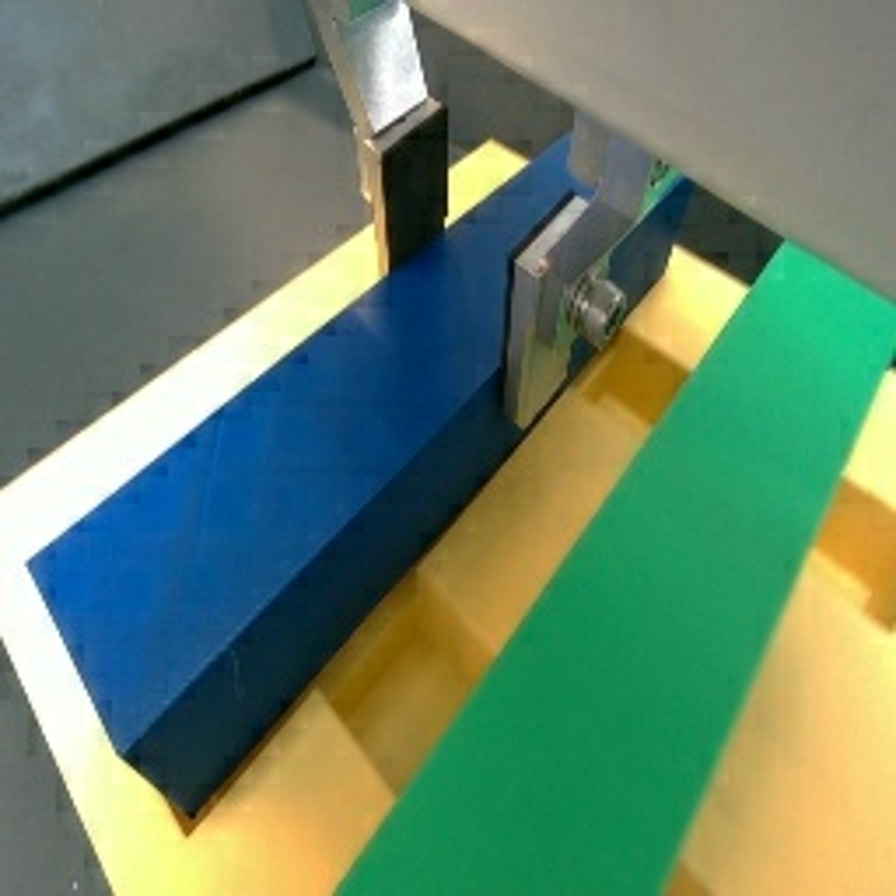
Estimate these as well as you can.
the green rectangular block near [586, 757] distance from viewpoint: 92 mm
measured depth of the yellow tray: 114 mm
